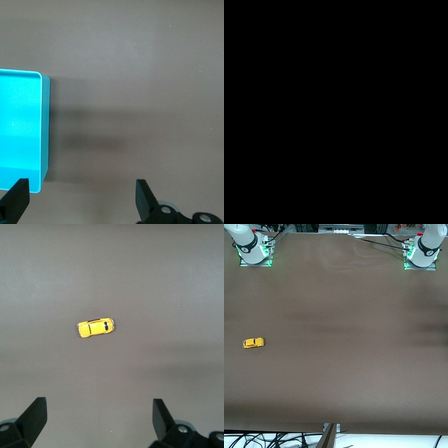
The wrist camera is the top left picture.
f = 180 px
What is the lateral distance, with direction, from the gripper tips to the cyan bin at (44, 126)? 126 millimetres to the left
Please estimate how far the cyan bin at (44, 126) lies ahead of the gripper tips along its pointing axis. 325 millimetres
